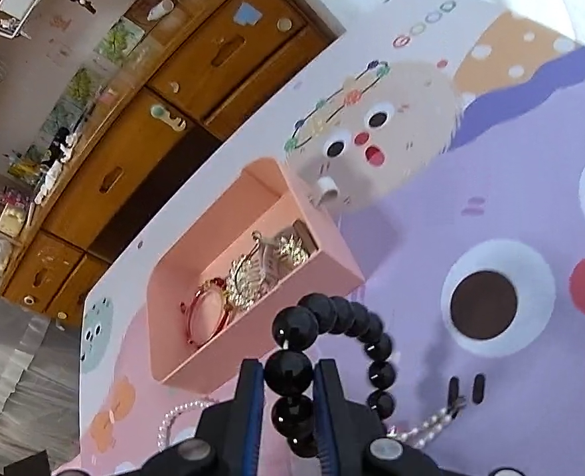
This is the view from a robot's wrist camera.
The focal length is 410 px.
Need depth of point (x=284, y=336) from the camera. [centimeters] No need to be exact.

~13 centimeters.

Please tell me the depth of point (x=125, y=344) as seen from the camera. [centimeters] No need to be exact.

~44 centimeters.

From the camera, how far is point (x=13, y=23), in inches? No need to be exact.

~30 inches.

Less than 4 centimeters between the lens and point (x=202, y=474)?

Nope.

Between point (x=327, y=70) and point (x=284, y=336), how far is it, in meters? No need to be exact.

~0.36 meters.

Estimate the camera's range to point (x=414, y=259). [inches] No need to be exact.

~10 inches.

